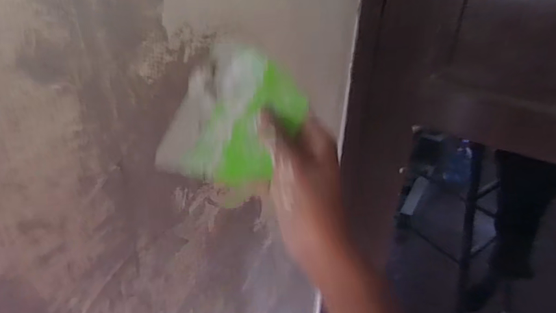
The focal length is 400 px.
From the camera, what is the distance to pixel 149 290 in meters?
0.52

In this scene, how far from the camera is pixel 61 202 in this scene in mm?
354

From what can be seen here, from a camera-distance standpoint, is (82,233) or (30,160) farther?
(82,233)

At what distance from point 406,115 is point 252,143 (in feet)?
2.08

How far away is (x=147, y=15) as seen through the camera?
1.228 ft

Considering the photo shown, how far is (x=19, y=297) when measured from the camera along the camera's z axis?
13.73 inches

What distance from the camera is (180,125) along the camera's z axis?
1.145 feet

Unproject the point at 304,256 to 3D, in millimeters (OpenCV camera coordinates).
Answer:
(20, 74, 296)

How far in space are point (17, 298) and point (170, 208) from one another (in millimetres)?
188

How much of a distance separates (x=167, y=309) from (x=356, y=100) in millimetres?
593

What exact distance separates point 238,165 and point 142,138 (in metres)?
0.14

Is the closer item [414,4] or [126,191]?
[126,191]

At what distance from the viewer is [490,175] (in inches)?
68.43

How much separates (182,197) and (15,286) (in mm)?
210

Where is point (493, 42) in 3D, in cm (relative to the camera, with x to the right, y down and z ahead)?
(46.6, -24.7, 86.9)

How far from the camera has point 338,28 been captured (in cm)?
77.3

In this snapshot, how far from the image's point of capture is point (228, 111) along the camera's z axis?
0.34m

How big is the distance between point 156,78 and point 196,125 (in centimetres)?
10.0

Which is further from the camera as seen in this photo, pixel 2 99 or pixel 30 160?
pixel 30 160

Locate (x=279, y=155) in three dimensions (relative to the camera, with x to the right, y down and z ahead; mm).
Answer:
(1, -1, 288)

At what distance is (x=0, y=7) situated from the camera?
26.6 centimetres

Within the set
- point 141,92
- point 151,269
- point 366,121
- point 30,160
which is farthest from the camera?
point 366,121

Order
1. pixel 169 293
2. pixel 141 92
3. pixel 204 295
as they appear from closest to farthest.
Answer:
pixel 141 92, pixel 169 293, pixel 204 295
